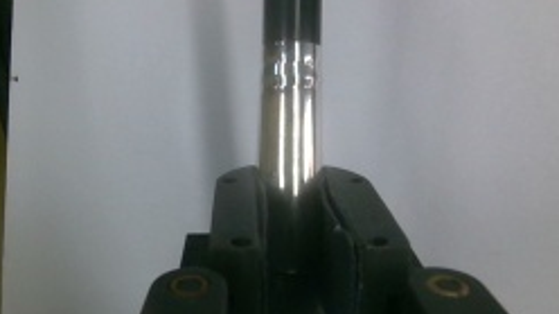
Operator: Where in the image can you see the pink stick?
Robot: no pink stick in view
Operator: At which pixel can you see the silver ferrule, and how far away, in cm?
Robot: (289, 100), 8 centimetres
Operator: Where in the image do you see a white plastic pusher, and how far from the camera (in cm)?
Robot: not found
